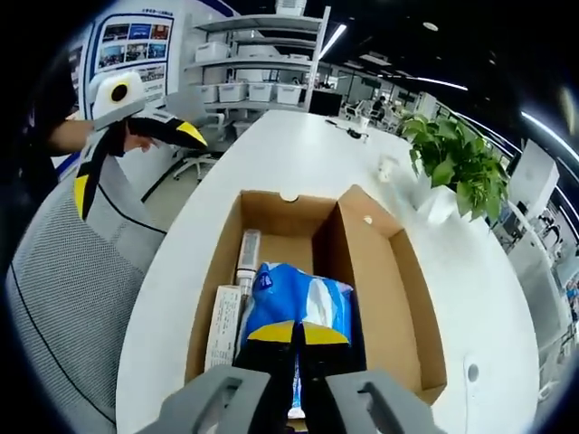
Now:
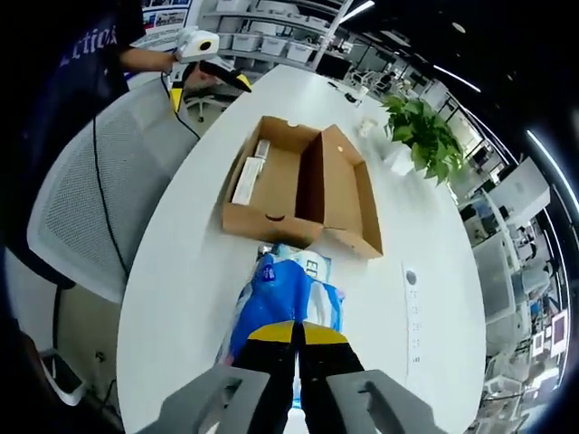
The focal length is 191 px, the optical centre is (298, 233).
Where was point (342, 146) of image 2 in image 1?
[370, 214]
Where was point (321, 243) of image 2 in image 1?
hidden
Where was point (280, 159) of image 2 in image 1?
[282, 252]
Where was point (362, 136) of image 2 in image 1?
[383, 182]
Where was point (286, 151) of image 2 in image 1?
[288, 237]
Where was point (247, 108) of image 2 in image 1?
[230, 174]
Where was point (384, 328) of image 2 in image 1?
out of view
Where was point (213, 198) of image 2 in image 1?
[186, 345]
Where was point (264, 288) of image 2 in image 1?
moved
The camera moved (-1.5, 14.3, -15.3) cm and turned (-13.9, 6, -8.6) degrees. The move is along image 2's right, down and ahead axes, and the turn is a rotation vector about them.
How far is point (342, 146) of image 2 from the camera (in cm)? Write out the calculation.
Match in image 1: (370, 214)
Lens distortion: too large to triangulate
Depth ≈ 46.8 cm
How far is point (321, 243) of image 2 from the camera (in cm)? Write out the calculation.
Match in image 1: hidden, so can't triangulate
Depth ≈ 37.9 cm
